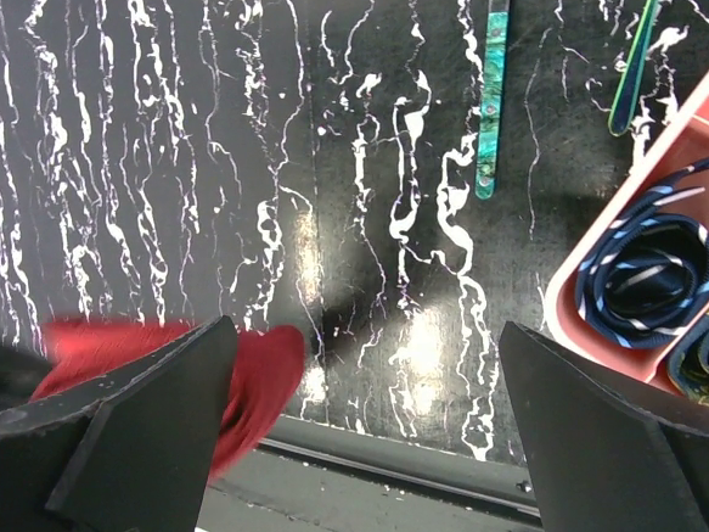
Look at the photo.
### distance camera the point at (254, 464)
48.4 cm

### I'd like the distance from the camera to the point at (258, 128).
41.3 cm

### What's the distance to the point at (390, 157) from the camera position?
35.7 cm

### Tell me the distance from the camera to the point at (692, 494).
6.0 cm

### Can you estimate how far the point at (480, 492) is from the point at (206, 474)?
30.7 cm

### How much further from the lens than the point at (29, 460) is the point at (480, 492)?
30.8 cm

### Estimate depth: the point at (206, 474).
12.7 cm

### How far is the point at (258, 128) located from the point at (254, 464)?
32.8 cm

